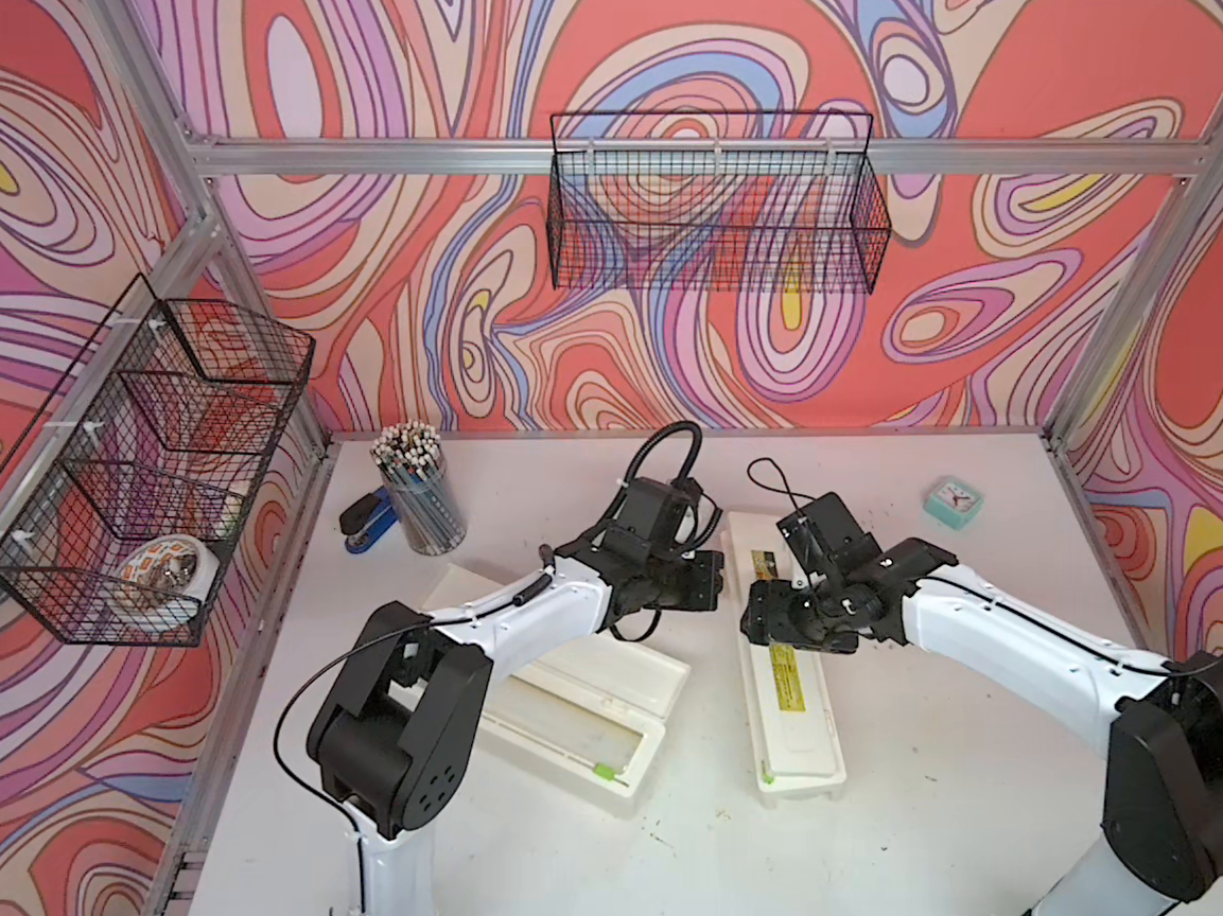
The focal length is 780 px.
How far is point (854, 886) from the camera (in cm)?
82.4
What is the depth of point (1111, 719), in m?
0.47
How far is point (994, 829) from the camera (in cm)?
83.7
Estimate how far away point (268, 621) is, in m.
1.05
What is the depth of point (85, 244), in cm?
76.8
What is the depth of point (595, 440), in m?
1.27
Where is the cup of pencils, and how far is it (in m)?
(411, 455), 0.953 m
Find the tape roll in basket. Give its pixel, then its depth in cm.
(168, 564), 74.3 cm
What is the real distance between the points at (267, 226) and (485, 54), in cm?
36.2
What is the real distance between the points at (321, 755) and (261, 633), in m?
0.62
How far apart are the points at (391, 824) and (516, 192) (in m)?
0.76
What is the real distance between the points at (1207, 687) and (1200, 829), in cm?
8.2
